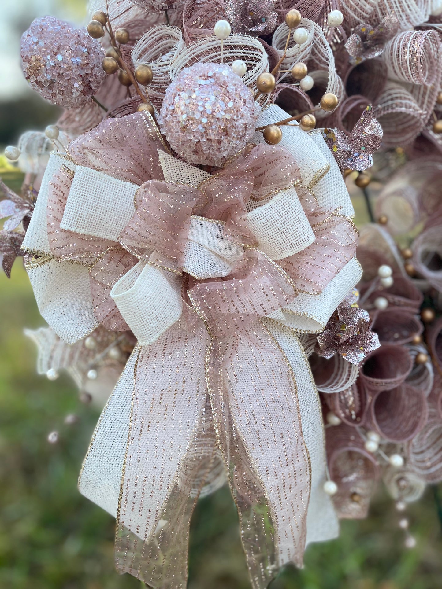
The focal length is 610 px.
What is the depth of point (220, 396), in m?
0.519
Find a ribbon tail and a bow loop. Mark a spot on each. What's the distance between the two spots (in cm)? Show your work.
Ribbon tail: at (312, 436), depth ≈ 56.5 cm
Bow loop: at (243, 295), depth ≈ 48.4 cm
Gap in the image plane ≈ 14.7 cm
Depth gap = 56.5 − 48.4 = 8.1 cm
Distance = √(gap in the image plane² + depth gap²) = √(14.7² + 8.1²) = 16.8 cm
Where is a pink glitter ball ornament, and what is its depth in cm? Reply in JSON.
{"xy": [209, 113], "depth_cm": 44.5}
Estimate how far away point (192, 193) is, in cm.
49.6
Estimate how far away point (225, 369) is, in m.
0.524
